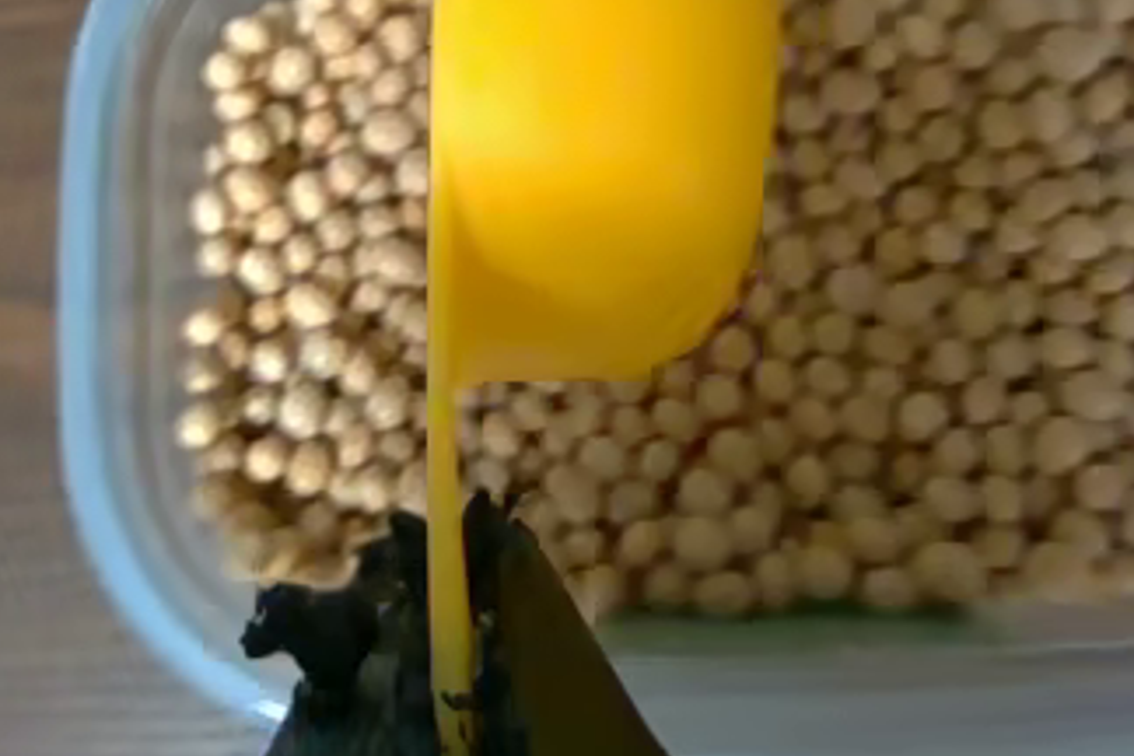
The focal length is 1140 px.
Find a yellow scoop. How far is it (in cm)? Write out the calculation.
Location: (603, 124)
Edge pixels: (433, 221), (758, 226)
Size in pixels = sqrt((758 - 433)**2 + (226 - 221)**2) = 325 px
Physical size ~ 2.9 cm
Distance from the camera = focal length * physical size / size in pixels = 1140 * 2.9 / 325 = 10.2 cm
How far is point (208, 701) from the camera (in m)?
0.200
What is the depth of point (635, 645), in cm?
13.9
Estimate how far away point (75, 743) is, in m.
0.202
